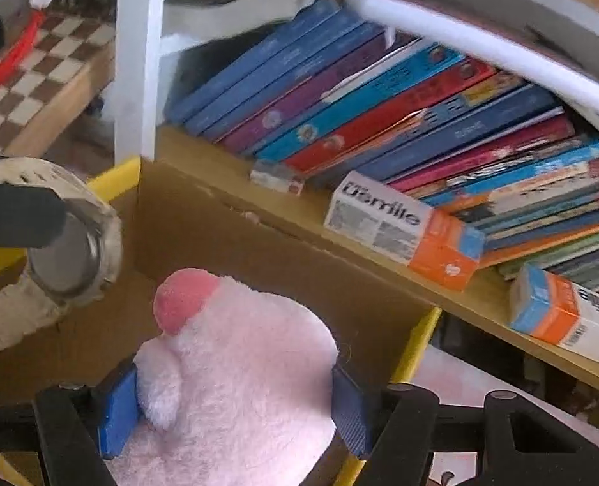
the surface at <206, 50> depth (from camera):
48 cm
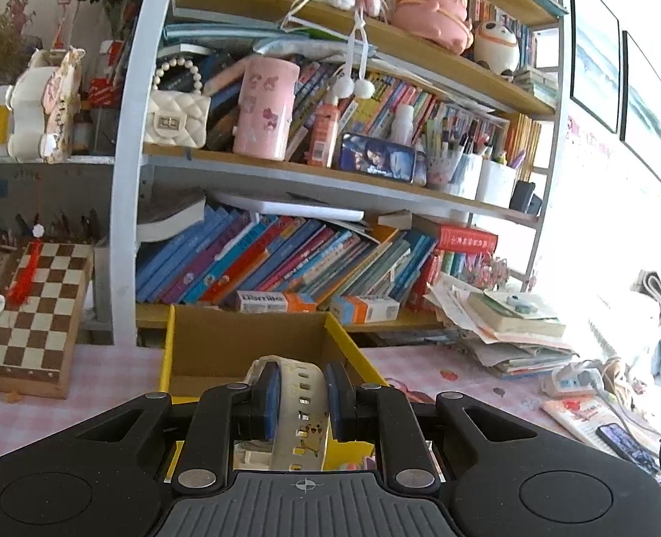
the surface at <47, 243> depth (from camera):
50 cm
